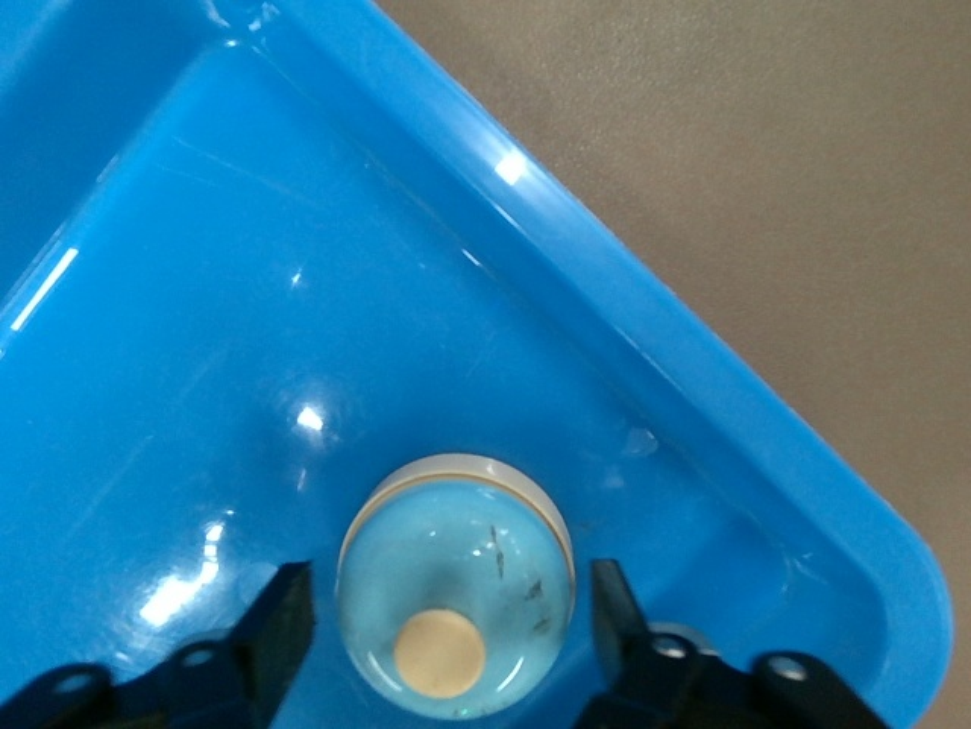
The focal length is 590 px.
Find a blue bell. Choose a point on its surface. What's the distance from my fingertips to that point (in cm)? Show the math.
Where the fingertips would meet: pixel (449, 580), depth ≈ 16.4 cm
Blue bell: pixel (457, 585), depth ≈ 13.5 cm
Ahead = object depth − fingertip depth = 13.5 − 16.4 = -2.9 cm
Right of the fingertips ≈ 0.4 cm
Down from the fingertips ≈ -1.0 cm
Straight-line distance = √(ahead² + right² + down²) = √((-2.9)² + 0.4² + (-1.0)²) = 3.1 cm
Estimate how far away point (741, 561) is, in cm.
16.4
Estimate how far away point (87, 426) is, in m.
0.171
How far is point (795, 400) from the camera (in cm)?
16.2
